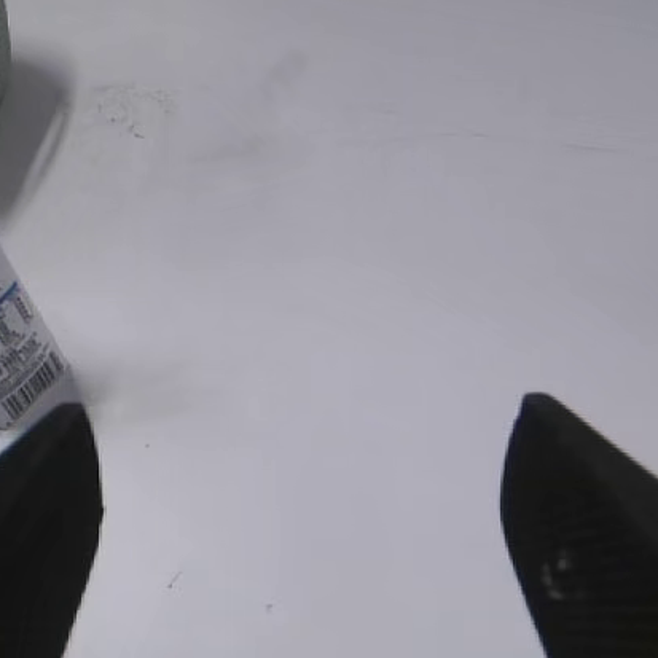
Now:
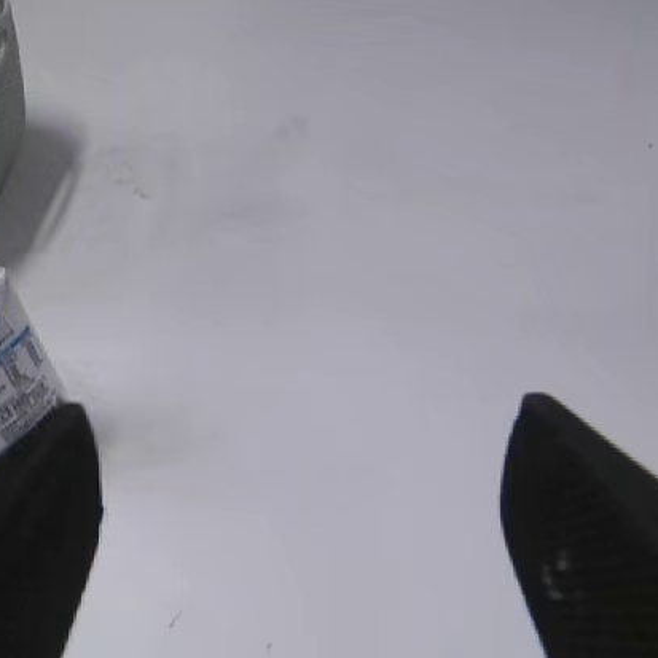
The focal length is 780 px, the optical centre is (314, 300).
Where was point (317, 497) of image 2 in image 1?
[318, 455]
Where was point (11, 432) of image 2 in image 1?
[3, 388]
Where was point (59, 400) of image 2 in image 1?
[52, 356]
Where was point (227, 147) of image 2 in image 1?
[224, 85]
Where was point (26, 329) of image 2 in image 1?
[13, 284]
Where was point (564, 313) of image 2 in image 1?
[575, 263]
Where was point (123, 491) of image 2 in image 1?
[119, 448]
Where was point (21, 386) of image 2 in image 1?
[11, 343]
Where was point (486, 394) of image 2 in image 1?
[493, 348]
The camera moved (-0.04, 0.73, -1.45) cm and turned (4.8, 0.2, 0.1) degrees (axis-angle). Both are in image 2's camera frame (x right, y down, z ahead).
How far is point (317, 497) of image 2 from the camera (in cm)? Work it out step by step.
Match in image 1: (318, 455)
Lens distortion: small
Without the rotation = (318, 455) rotated by (-4.8, -0.2, -0.1) degrees = (316, 524)
Parallax in y = 524 - 497 = 27 px
Pixels from centre = 524 - 300 = 224 px
Depth = (focal length · move down - pixels from centre · move ahead) / parallax = (780 · 0.73 - 224 · (-1.45)) / 27 = (569.4 - (-324.8)) / 27 = 894.2 / 27 = 33.1 cm
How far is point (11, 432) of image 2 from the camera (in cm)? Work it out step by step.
Match in image 1: (3, 388)
Lens distortion: small
Without the rotation = (3, 388) rotated by (-4.8, -0.2, -0.1) degrees = (-4, 456)
Parallax in y = 456 - 432 = 24 px
Pixels from centre = 456 - 300 = 156 px
Depth = (focal length · move down - pixels from centre · move ahead) / parallax = (780 · 0.73 - 156 · (-1.45)) / 24 = (569.4 - (-226.2)) / 24 = 795.6 / 24 = 33.1 cm
